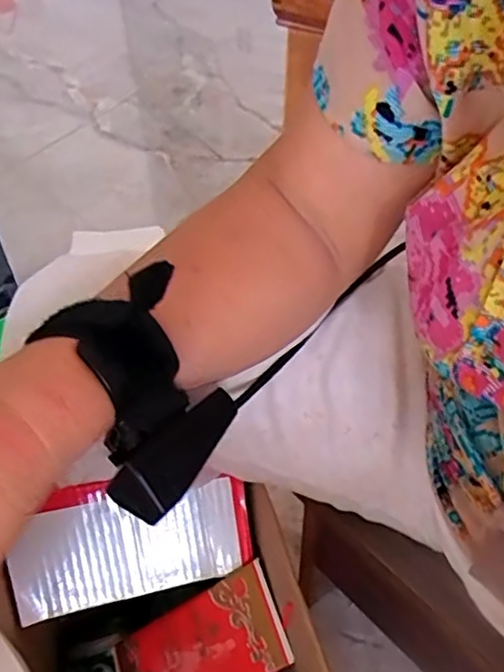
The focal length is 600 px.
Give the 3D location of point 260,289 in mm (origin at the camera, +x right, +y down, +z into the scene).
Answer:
(5, -22, 305)

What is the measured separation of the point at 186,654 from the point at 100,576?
0.288 feet

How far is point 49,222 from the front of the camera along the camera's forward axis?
4.038ft

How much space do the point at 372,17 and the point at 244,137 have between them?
1245 mm

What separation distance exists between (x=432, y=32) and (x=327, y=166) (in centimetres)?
7.6

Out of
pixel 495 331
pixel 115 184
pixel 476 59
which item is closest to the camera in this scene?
pixel 495 331

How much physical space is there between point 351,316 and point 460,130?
0.416 feet

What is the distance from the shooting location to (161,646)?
444mm

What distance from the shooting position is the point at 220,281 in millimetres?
295

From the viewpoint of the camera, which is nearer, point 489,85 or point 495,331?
point 495,331

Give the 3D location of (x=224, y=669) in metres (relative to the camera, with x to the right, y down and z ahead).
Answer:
(-0.020, 0.241, 0.411)

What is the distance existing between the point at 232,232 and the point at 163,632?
32.1 centimetres

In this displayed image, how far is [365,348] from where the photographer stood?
367 millimetres

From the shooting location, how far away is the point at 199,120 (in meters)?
1.545

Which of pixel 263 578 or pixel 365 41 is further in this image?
pixel 263 578

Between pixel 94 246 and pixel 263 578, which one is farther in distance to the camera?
pixel 94 246

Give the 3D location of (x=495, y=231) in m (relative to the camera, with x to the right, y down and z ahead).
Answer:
(0.090, -0.038, 0.225)

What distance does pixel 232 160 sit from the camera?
1.408 metres

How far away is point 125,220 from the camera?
1288 mm

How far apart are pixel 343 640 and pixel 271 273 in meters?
0.466

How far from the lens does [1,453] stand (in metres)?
0.217

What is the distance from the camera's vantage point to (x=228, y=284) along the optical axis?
0.297 m

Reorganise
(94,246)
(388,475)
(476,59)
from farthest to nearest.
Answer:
(94,246)
(388,475)
(476,59)
